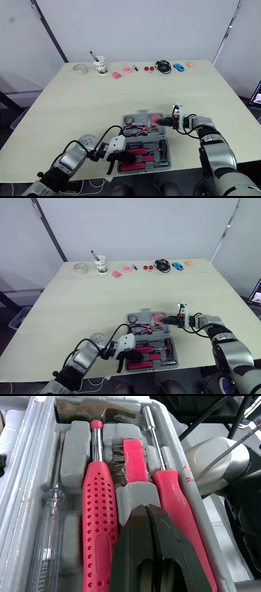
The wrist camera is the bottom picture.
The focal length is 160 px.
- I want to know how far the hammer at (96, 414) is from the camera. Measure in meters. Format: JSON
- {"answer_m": 0.146}
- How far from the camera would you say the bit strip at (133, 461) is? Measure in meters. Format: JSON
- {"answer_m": 0.120}
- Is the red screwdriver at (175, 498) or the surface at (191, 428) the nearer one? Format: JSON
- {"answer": "red screwdriver at (175, 498)"}
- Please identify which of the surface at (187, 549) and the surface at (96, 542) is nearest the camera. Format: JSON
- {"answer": "surface at (187, 549)"}
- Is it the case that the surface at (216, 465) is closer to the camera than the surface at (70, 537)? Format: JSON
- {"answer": false}
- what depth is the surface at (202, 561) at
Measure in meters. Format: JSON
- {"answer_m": 0.086}
